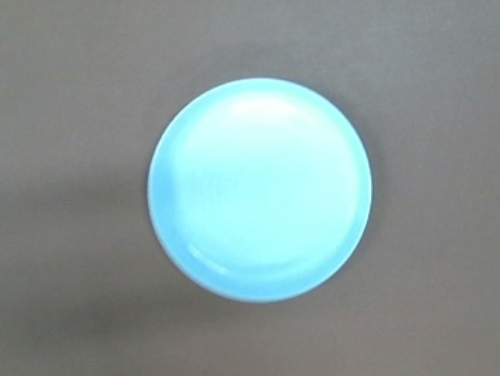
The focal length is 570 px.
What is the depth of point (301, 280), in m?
0.510
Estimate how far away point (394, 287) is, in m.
0.523
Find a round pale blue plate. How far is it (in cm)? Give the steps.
Pixel: (259, 169)
Endpoints: (148, 190), (370, 190)
Apparent span = 370 - 148 = 222 px
Physical span ≈ 18.7 cm
Depth = focal length · physical span / apparent span = 570 · 18.7 / 222 = 48.0 cm
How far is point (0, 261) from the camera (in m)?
0.493
